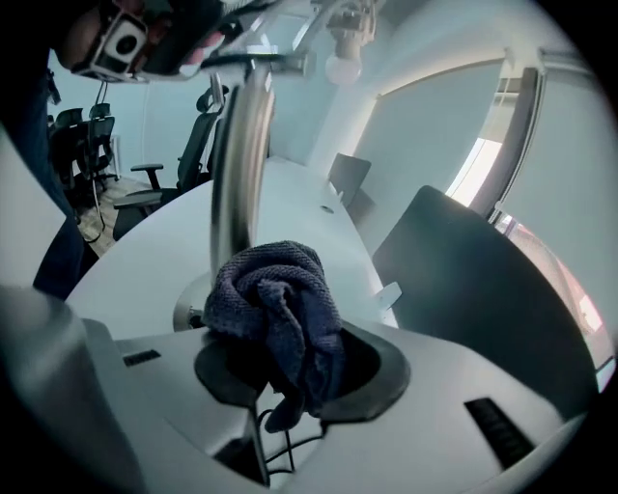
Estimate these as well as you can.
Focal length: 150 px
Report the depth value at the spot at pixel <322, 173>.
Approximately 147.4 cm.
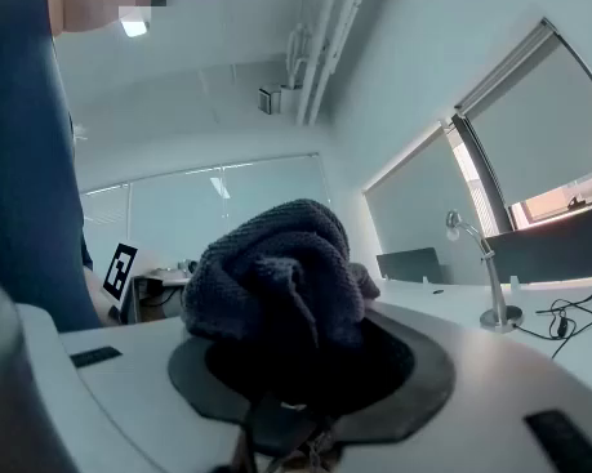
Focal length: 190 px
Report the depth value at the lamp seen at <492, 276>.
Approximately 45.6 cm.
